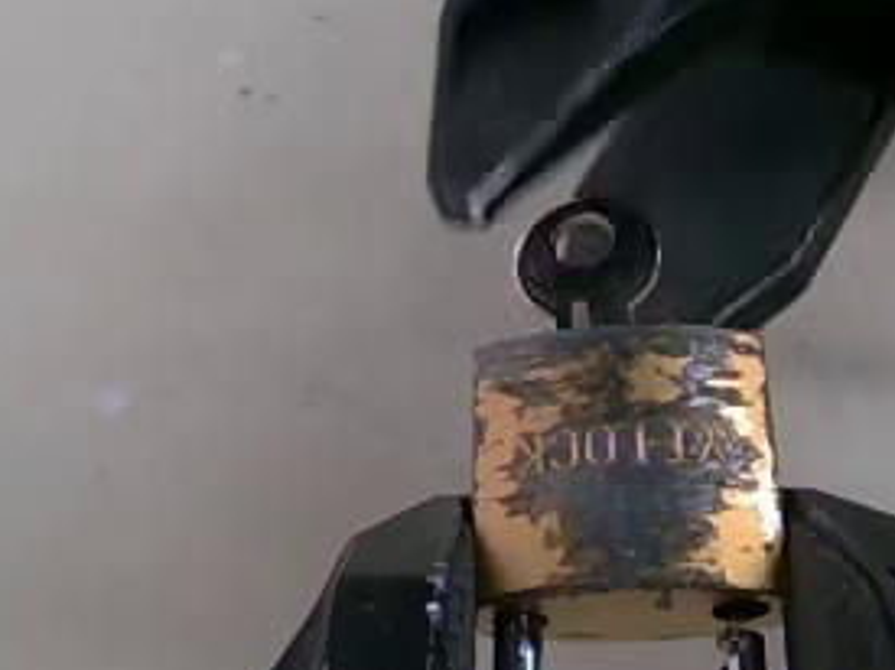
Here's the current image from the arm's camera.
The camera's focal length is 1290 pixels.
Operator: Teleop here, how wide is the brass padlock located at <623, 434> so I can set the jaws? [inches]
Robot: 0.9 inches
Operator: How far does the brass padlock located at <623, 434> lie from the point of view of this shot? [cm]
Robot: 9.8 centimeters
